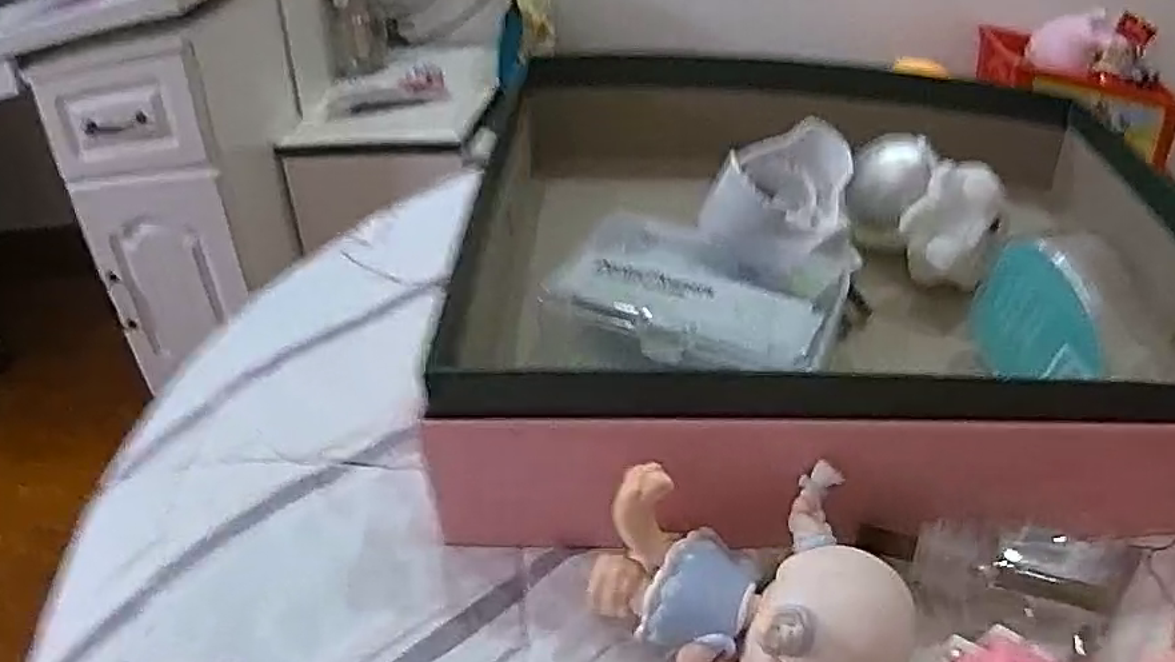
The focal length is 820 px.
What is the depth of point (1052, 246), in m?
0.232
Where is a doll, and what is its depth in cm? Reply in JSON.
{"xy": [830, 634], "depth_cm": 16.9}
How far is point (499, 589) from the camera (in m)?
0.211
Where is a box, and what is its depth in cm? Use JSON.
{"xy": [534, 429], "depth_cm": 19.3}
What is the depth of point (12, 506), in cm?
115.3
